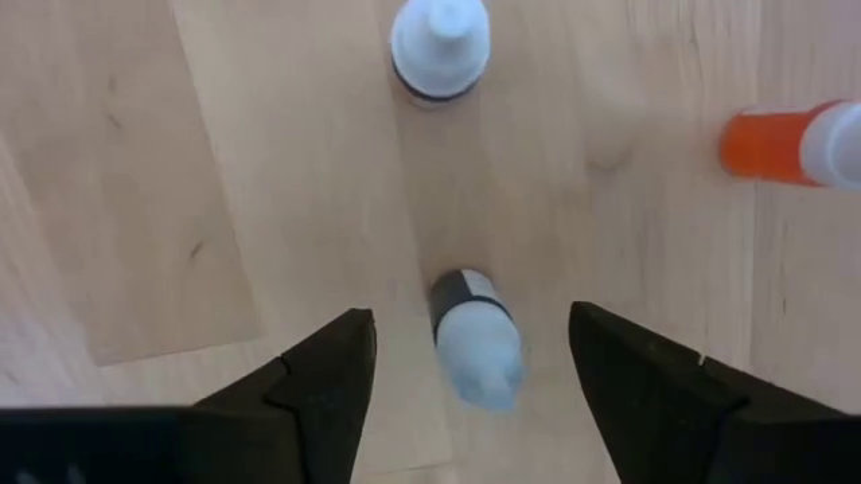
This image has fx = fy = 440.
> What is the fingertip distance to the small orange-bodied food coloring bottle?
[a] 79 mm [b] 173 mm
a
